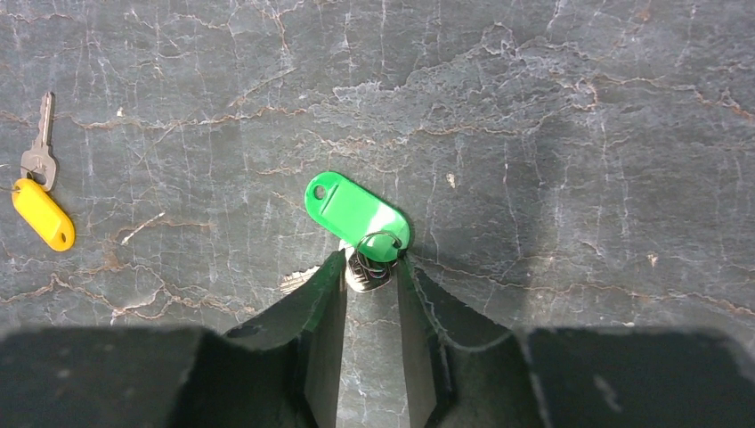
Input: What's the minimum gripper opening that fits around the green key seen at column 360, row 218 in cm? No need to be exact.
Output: 2 cm
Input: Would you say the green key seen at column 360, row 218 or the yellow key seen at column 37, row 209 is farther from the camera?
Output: the yellow key
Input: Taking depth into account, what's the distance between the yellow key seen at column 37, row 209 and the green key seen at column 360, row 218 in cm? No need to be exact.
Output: 19 cm
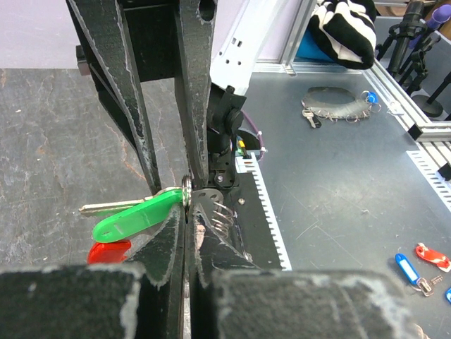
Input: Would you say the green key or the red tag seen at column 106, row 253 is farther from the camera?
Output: the red tag
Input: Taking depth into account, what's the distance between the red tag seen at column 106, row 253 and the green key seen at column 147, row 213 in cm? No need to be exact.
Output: 4 cm
